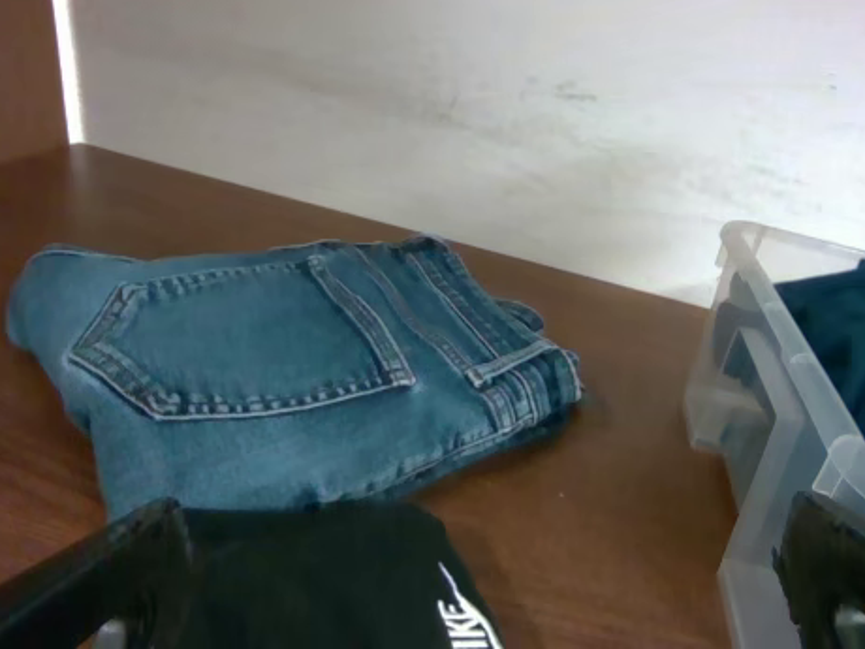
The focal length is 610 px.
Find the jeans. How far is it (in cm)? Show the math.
Location: (292, 377)
Opposite edges: (53, 382), (575, 369)
Apparent span = sqrt((575 - 53)^2 + (382 - 369)^2) = 522 px
Real span: about 26.5 cm
Depth = focal length * real span / apparent span = 610 * 26.5 / 522 = 31.0 cm
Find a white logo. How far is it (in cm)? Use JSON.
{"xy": [463, 610], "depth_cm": 23.3}
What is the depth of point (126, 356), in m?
0.28
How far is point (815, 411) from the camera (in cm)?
23.9
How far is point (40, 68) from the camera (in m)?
0.61
